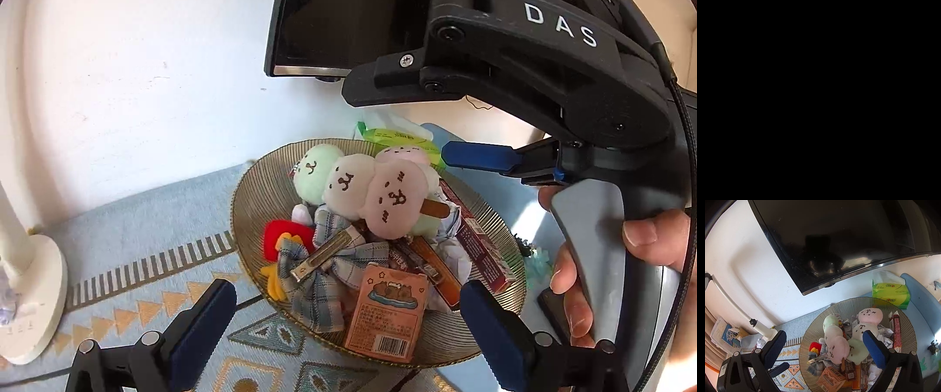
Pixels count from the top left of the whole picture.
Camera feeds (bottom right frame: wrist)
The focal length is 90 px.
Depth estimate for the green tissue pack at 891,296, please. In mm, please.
214
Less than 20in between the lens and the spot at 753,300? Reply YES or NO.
YES
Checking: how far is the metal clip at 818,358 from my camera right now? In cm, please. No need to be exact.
17
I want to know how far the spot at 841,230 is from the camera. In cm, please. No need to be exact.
12
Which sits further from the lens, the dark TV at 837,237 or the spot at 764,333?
spot at 764,333
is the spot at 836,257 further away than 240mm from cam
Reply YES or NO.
NO
